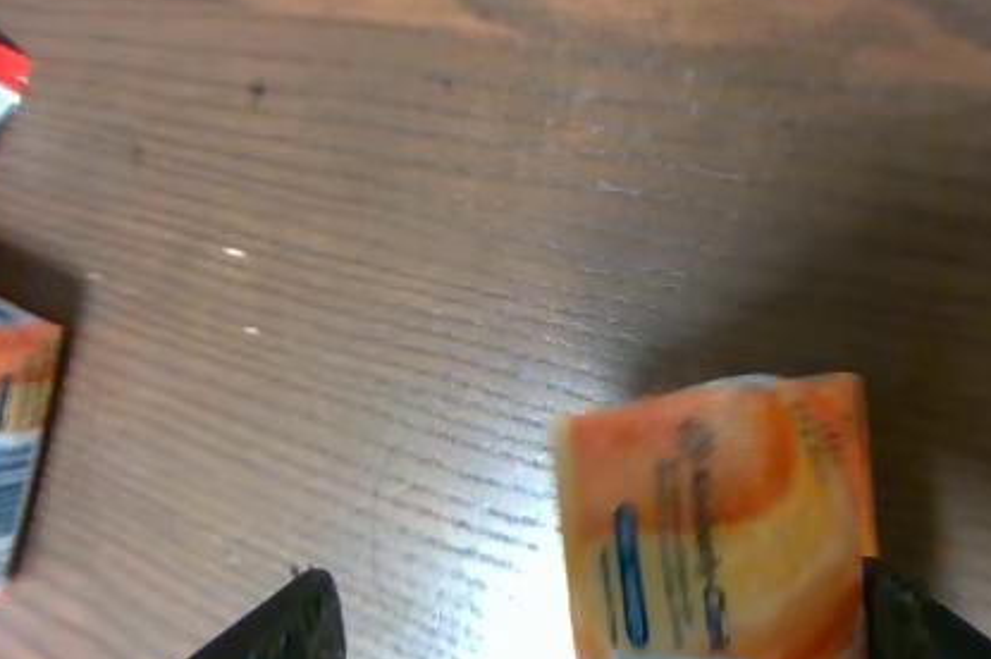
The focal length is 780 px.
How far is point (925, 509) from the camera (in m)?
0.122
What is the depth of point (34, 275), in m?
0.194
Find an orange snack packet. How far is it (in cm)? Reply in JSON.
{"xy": [715, 476], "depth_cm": 8.3}
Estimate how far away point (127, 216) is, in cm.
18.2
